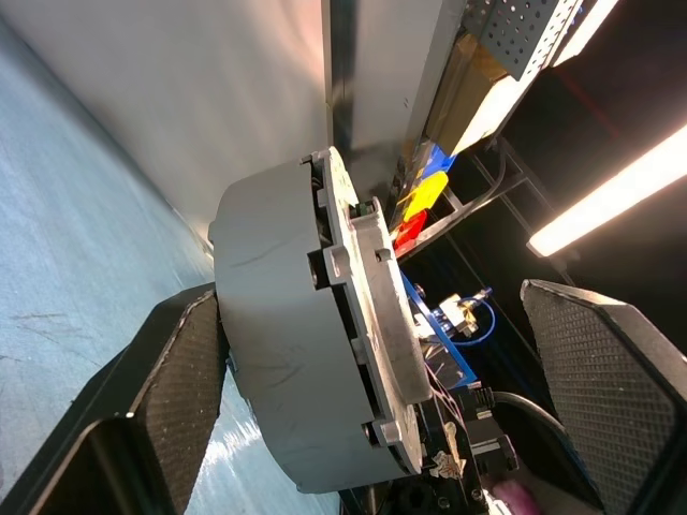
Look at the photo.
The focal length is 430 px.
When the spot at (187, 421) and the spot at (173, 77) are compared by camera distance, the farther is the spot at (173, 77).
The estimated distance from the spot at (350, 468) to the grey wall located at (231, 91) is 588 millimetres.
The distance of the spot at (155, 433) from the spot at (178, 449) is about 9 millimetres.
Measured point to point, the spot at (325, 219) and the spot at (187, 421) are 46 millimetres apart.
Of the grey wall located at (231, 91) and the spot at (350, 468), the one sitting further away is the grey wall located at (231, 91).
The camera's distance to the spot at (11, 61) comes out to 349 millimetres.
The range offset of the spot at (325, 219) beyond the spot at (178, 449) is 22 millimetres.
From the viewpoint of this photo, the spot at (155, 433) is 61 millimetres away.
